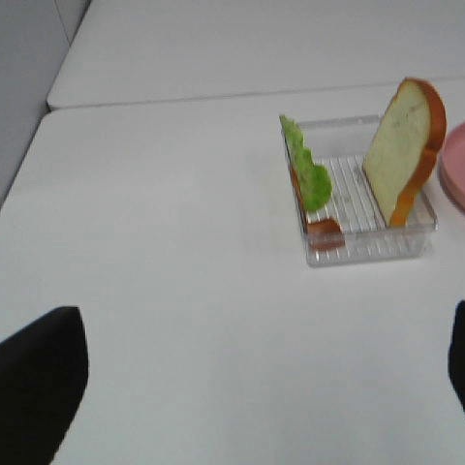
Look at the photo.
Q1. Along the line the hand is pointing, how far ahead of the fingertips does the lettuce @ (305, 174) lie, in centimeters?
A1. 42.1

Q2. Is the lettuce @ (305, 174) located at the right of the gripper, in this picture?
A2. yes

